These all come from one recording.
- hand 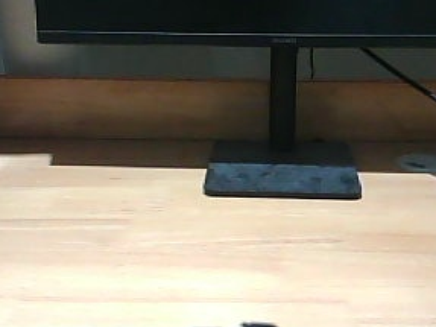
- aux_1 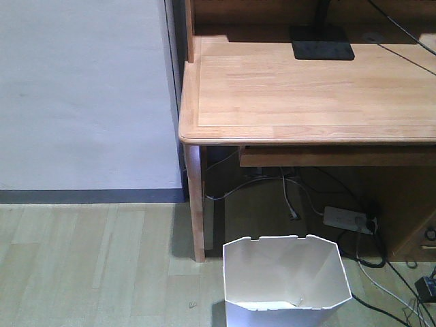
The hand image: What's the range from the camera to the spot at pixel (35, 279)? Looks like 638 mm.
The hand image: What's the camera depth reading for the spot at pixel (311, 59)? Close to 993 mm.
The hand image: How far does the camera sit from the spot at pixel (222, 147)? Estimated at 958 mm.
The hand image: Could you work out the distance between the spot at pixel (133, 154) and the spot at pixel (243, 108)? They're about 160 mm apart.
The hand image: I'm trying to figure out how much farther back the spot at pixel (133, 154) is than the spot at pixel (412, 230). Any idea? About 221 mm further away.
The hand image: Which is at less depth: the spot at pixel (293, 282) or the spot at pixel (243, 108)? the spot at pixel (293, 282)
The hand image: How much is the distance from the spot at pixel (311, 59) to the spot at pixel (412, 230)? roughly 335 mm
